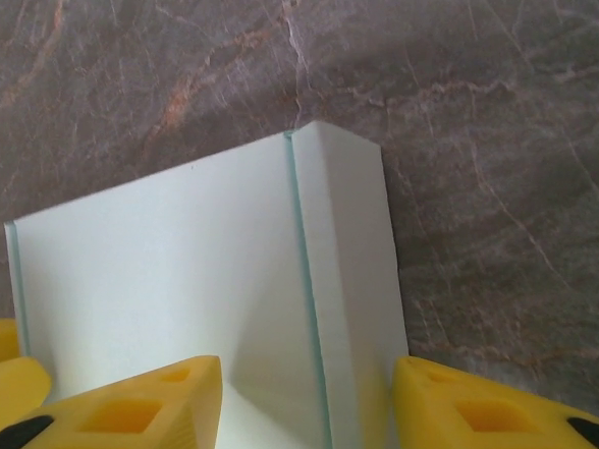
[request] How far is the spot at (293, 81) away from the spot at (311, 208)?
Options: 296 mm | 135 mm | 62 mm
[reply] 62 mm
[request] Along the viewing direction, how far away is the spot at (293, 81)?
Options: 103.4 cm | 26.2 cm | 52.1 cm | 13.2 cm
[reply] 13.2 cm
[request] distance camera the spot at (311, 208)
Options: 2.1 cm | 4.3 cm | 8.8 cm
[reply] 8.8 cm
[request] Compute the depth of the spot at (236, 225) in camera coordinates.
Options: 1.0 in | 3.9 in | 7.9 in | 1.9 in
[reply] 3.9 in
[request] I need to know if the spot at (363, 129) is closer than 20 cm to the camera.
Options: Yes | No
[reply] Yes
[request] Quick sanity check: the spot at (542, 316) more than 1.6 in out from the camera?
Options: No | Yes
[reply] Yes
